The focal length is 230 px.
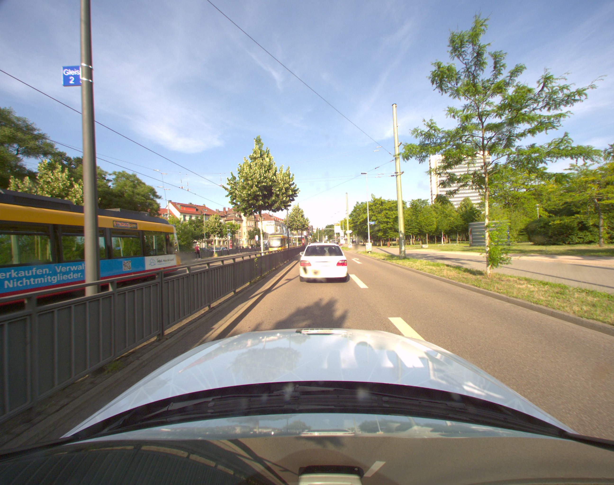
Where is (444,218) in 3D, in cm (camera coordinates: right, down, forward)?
(2547, -422, 4398)

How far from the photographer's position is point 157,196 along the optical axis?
28.7 metres

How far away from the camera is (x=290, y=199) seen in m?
12.0

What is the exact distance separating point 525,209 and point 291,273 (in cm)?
3877

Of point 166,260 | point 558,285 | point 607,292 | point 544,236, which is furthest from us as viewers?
point 544,236

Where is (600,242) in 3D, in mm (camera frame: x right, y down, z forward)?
(21241, 79, 16862)

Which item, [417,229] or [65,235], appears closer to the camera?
[65,235]

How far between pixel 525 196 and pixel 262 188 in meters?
38.6

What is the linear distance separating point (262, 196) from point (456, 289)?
28.3 ft

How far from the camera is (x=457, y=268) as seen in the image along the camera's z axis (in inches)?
396

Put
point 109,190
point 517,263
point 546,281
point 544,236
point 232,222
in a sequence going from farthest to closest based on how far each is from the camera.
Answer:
point 232,222
point 109,190
point 544,236
point 517,263
point 546,281

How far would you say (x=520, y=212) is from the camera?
32.9 m

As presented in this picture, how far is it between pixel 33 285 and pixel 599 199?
1222 inches

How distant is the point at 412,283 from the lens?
796 cm

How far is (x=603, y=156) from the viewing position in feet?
16.2

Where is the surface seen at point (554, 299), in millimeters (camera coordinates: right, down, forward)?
(5305, 1259, 5016)

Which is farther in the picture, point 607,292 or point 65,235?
point 65,235

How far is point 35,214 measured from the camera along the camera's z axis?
6.91 meters

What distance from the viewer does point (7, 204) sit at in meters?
6.44

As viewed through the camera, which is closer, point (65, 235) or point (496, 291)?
point (496, 291)

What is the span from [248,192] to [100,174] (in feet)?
26.5

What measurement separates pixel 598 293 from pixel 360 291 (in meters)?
5.21

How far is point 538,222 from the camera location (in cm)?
2243
